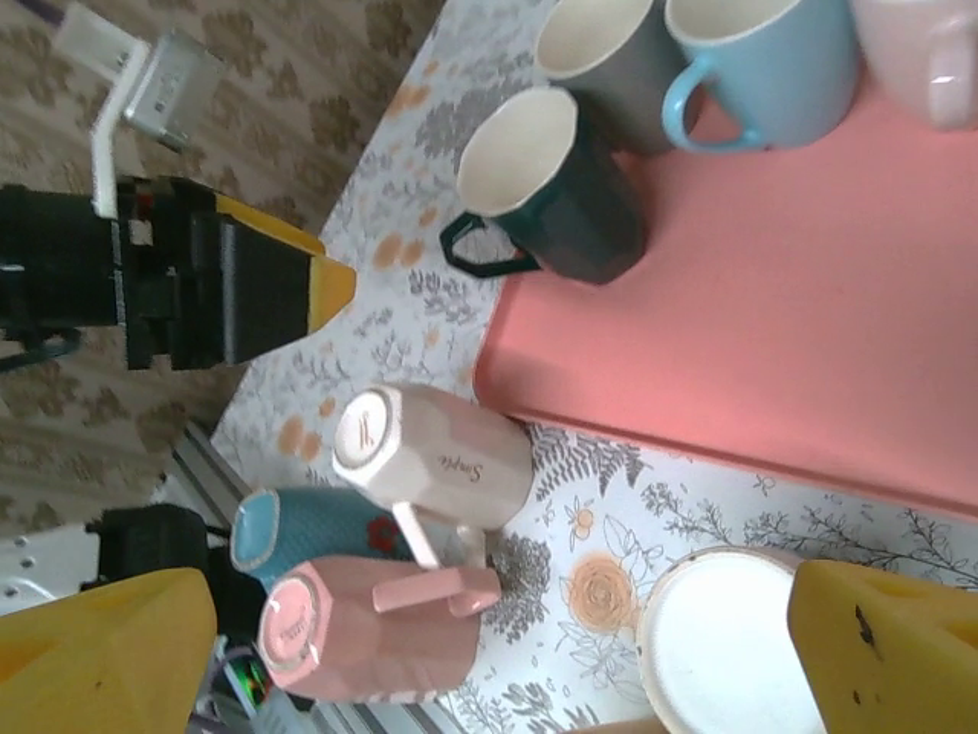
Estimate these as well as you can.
Starting at the blue mug located at (775, 60) in the picture, which direction, left or right, leads horizontally to the pink mug located at (355, 630)?

left

Horizontally speaking, is the pink mug located at (355, 630) between the blue mug located at (775, 60) and the left edge of the image?

yes

